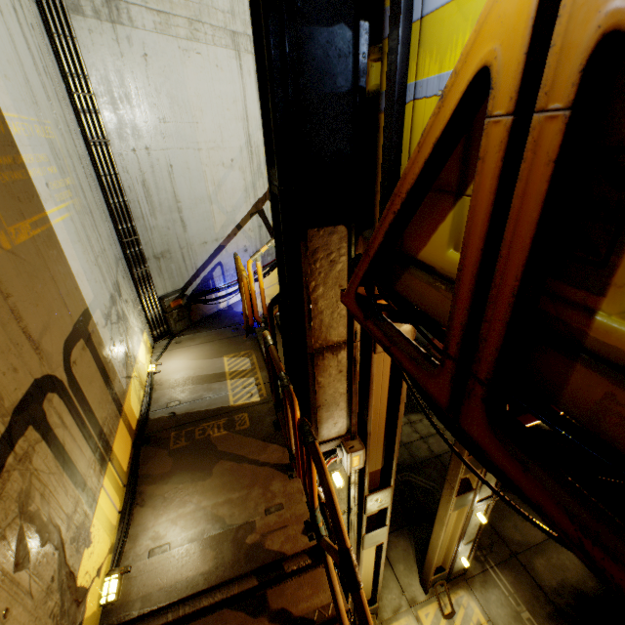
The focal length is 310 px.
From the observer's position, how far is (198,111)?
5.70 metres

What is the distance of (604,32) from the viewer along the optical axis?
637mm

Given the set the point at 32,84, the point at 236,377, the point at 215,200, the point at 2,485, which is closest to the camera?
the point at 2,485

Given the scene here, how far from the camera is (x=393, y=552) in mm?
7996

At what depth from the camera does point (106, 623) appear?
8.19ft

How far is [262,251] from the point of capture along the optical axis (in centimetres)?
512

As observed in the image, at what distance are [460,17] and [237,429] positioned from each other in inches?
168

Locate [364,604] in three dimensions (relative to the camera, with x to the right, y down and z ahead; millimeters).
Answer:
(304, 1695, 1817)

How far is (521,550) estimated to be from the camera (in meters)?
7.91

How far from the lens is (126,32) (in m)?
4.55

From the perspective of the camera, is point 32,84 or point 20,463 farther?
point 32,84

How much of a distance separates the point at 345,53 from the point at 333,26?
15 centimetres

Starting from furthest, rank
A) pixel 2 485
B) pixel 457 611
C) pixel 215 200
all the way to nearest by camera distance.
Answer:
pixel 457 611 → pixel 215 200 → pixel 2 485

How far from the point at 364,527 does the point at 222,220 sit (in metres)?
6.28

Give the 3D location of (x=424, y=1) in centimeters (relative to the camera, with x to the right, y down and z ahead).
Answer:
(45, -126, 126)

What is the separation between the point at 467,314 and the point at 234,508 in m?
3.22

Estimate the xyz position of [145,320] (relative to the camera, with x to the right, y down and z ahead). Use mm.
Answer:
(-3112, 155, 5840)

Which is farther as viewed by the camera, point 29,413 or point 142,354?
point 142,354

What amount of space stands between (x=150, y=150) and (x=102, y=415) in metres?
4.26

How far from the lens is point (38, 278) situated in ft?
8.73

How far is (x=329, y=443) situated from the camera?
3.76 metres

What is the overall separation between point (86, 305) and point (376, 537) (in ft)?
17.9

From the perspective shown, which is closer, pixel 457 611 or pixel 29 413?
pixel 29 413
